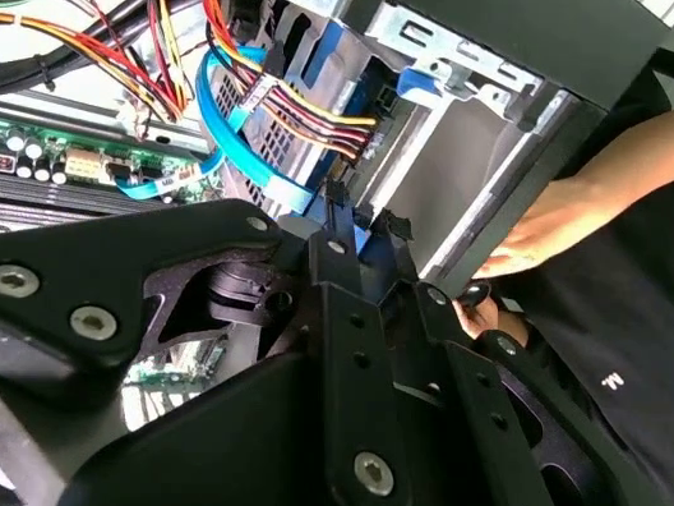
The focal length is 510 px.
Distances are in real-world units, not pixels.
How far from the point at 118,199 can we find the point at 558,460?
0.31 metres

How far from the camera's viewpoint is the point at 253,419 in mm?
71

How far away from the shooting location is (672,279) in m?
0.63

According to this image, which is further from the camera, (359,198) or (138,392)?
(138,392)

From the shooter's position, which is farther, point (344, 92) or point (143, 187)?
point (143, 187)

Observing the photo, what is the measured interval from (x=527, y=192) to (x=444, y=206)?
0.05 meters

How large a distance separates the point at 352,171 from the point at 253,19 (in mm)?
114

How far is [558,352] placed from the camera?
0.73 m

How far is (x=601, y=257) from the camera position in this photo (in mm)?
685

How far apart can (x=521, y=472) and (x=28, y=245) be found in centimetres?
8.0

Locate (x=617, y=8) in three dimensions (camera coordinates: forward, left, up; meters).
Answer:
(0.181, -0.100, 0.087)

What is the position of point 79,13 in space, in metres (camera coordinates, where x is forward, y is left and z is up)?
(0.254, 0.133, 0.123)

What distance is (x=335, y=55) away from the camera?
206mm

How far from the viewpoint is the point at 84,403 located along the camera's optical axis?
6.6cm

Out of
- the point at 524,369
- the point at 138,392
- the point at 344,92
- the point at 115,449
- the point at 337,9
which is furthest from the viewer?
the point at 138,392

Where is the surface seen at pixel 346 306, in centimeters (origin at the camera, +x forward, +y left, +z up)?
(9.4, -0.2, -1.0)

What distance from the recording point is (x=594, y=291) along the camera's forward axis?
68.7 cm

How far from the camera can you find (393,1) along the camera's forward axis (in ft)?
0.50

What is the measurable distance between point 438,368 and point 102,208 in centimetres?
29.6

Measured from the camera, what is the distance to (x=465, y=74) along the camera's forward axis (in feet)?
0.66

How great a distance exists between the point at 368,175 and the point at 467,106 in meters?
0.09

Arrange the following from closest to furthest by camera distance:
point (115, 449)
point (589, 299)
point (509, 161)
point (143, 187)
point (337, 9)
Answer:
point (115, 449), point (337, 9), point (509, 161), point (143, 187), point (589, 299)
